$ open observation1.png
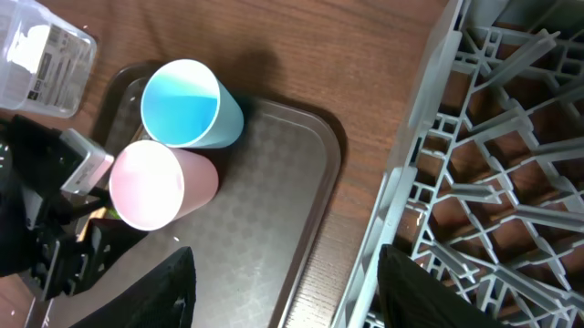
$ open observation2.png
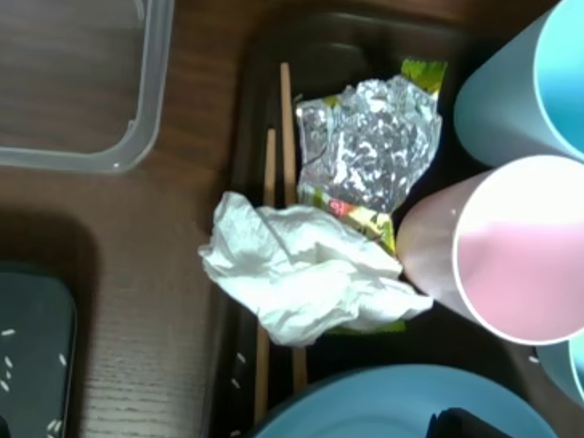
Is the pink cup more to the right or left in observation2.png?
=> Right.
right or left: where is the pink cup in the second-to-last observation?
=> Left.
